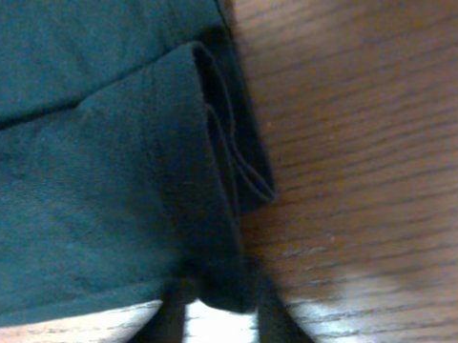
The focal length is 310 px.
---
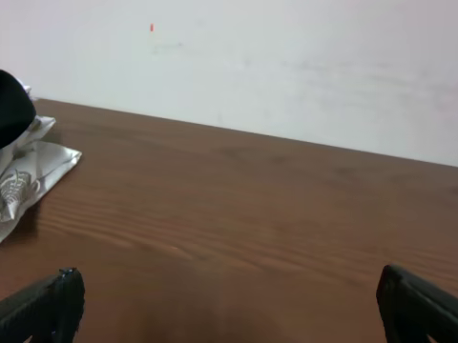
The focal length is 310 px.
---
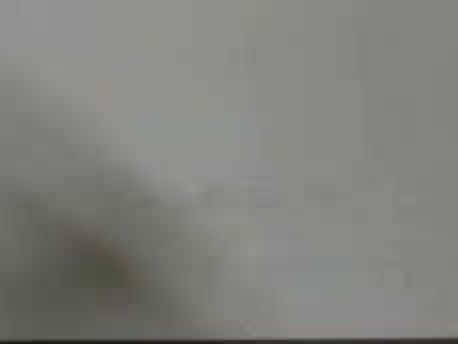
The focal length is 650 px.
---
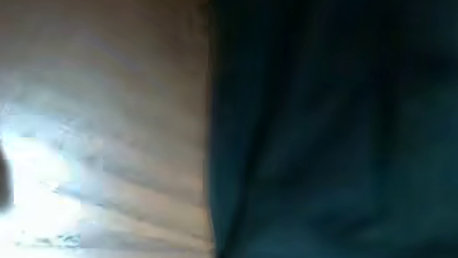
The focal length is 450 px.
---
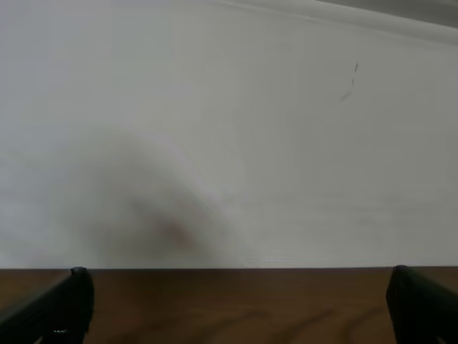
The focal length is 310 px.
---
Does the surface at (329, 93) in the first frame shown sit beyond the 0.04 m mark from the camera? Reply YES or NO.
YES
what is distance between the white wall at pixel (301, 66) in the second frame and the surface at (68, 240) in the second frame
0.447 m
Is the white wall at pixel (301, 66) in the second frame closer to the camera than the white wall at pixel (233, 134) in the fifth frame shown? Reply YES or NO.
NO
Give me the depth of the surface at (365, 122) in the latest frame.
0.369 m
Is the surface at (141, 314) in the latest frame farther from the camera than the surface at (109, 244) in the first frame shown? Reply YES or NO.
YES
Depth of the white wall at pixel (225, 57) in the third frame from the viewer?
0.310 m
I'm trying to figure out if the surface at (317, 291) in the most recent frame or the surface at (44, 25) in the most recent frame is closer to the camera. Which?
The surface at (44, 25) in the most recent frame
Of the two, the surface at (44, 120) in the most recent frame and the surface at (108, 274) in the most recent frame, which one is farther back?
The surface at (108, 274) in the most recent frame
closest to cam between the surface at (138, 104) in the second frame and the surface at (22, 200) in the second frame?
The surface at (22, 200) in the second frame
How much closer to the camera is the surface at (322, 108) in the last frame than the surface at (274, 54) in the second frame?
0.184 m
